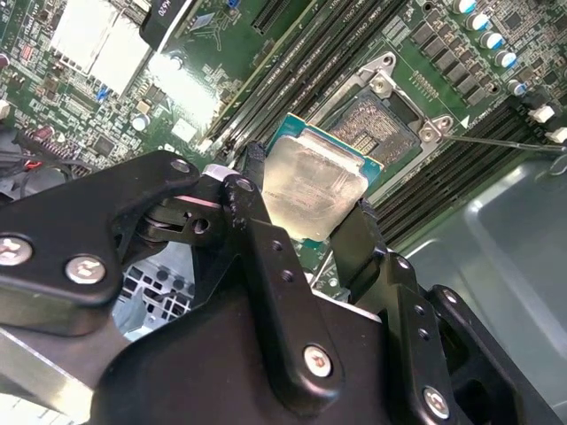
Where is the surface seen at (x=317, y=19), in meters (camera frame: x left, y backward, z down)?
(-0.019, -0.190, -0.104)

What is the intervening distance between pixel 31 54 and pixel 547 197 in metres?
0.323

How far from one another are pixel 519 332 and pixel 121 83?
0.850 ft

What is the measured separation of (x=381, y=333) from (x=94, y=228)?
71 mm

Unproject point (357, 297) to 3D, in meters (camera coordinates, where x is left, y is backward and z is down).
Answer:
(-0.026, -0.120, 0.029)

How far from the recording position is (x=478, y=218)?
0.800ft

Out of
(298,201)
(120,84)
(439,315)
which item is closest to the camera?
(439,315)

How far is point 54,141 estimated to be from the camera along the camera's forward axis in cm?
23.5

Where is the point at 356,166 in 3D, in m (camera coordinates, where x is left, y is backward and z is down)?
(-0.030, -0.139, -0.017)

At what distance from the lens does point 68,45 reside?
195 millimetres

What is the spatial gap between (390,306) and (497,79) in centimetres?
18.1

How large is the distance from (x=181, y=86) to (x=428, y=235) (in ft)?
0.671

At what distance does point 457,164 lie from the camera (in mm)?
231

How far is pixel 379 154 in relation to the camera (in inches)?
9.16

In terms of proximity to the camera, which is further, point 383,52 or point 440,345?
point 383,52

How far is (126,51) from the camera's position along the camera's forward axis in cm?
19.5

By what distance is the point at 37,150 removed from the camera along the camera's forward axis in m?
0.233

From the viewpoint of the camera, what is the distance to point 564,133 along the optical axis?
8.07 inches

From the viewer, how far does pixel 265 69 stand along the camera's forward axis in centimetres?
20.5

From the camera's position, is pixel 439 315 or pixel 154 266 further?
pixel 154 266

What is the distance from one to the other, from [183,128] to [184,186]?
0.468 ft

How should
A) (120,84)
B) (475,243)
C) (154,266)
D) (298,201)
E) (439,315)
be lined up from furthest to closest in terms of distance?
1. (154,266)
2. (475,243)
3. (120,84)
4. (298,201)
5. (439,315)

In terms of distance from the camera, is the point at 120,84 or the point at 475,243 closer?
the point at 120,84
